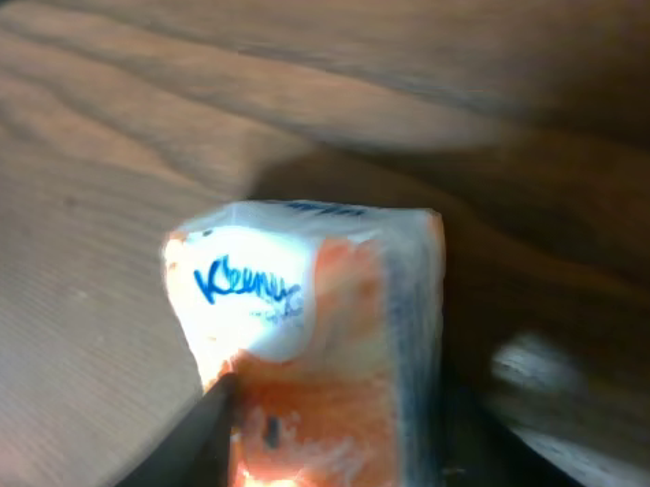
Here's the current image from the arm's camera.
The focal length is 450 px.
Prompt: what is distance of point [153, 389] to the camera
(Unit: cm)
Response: 15.4 centimetres.

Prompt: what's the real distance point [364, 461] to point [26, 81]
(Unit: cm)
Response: 15.7 centimetres.

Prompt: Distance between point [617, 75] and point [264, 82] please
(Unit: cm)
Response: 6.7 centimetres.

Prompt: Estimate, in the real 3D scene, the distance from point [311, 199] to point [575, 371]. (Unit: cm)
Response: 6.3 centimetres.

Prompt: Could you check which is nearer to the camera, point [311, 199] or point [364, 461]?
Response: Point [364, 461].

